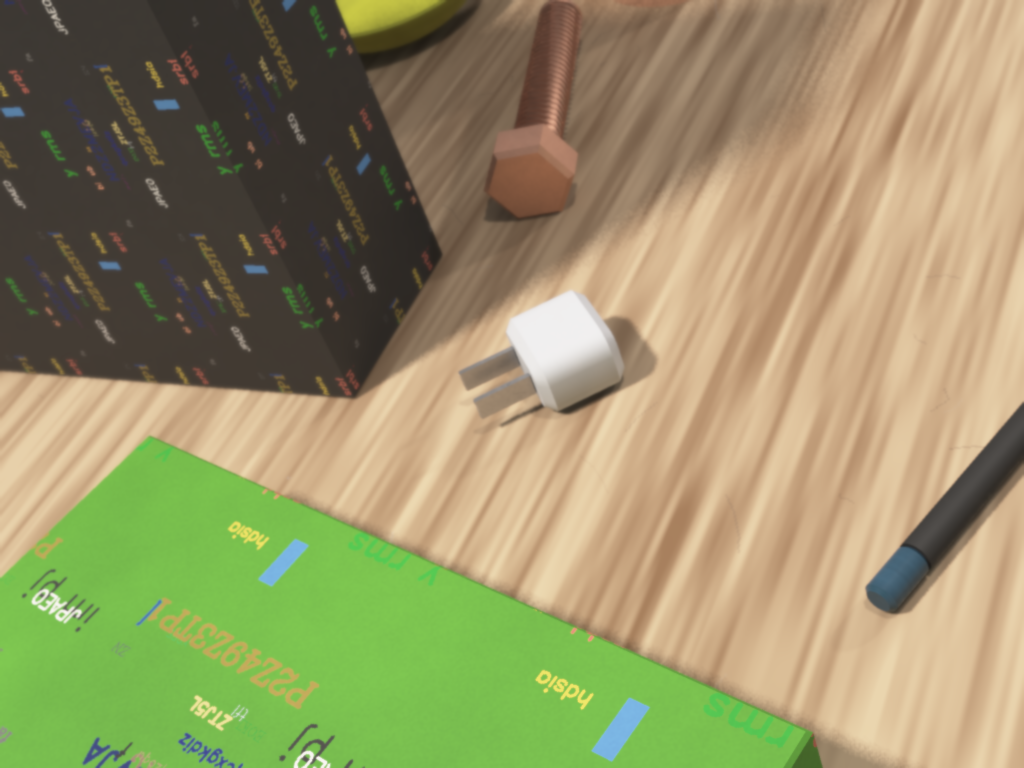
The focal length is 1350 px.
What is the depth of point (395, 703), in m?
0.246
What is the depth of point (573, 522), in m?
0.320
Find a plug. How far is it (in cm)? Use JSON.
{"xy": [550, 357], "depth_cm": 33.8}
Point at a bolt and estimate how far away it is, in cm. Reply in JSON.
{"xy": [536, 137], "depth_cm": 40.0}
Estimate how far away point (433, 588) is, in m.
0.264
